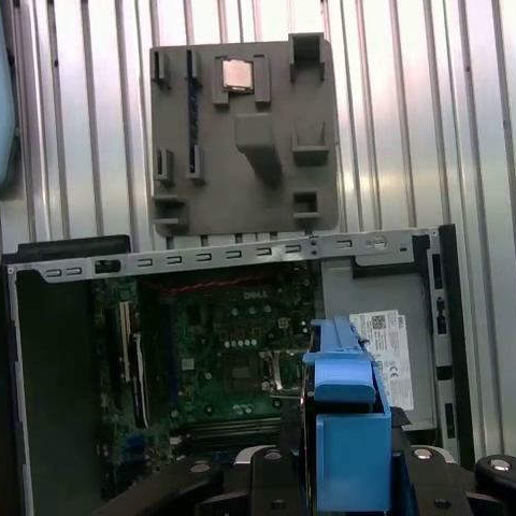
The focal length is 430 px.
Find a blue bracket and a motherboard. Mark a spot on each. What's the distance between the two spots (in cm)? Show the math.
Blue bracket: pixel (352, 440), depth ~ 12.0 cm
Motherboard: pixel (201, 348), depth ~ 46.7 cm
Difference in the image plane ~ 14.0 cm
Depth difference = 46.7 - 12.0 = 34.7 cm
Straight-line distance = sqrt(difference in the image plane**2 + depth difference**2) = sqrt(14.0**2 + 34.7**2) = 37.4 cm
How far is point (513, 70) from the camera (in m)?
0.50
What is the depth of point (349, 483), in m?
0.12
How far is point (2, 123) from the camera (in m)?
0.46
